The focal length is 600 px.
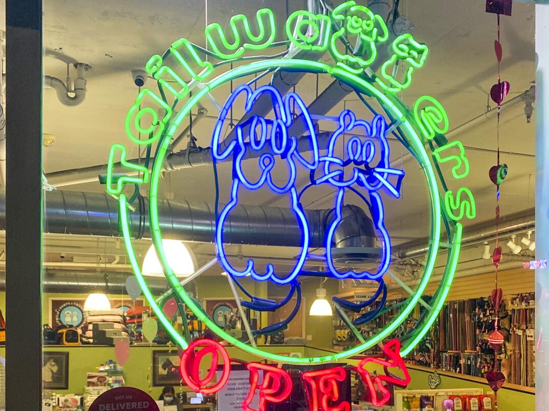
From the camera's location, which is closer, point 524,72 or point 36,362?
point 36,362

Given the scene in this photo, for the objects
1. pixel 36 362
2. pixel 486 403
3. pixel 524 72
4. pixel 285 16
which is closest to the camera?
pixel 36 362

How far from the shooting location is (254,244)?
2.49 m

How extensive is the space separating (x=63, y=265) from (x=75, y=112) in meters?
0.90

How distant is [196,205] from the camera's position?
2.49 meters

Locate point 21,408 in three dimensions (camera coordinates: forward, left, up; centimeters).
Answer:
(181, 76, -61)

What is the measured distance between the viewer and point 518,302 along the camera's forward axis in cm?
596

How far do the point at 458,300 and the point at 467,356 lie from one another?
11.9 feet

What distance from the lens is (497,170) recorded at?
2630 mm

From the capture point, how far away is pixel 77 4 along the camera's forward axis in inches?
116

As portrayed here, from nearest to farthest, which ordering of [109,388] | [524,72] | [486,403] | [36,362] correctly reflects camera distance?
[36,362] < [109,388] < [524,72] < [486,403]

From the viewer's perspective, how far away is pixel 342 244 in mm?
2335

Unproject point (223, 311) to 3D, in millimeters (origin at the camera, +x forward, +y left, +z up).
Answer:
(2265, 193, -401)

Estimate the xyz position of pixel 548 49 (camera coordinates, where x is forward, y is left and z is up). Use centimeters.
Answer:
(250, -115, 66)

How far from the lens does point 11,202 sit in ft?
6.09

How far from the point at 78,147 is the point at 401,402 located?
190 inches

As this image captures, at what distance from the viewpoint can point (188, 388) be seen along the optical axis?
2390mm

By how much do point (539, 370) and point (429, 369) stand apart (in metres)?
3.44

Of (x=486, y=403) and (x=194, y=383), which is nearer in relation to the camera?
(x=194, y=383)

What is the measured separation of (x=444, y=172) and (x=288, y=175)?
2.16 ft

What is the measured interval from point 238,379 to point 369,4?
1.68 meters

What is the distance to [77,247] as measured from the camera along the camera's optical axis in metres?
2.24

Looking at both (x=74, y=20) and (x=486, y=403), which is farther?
(x=486, y=403)
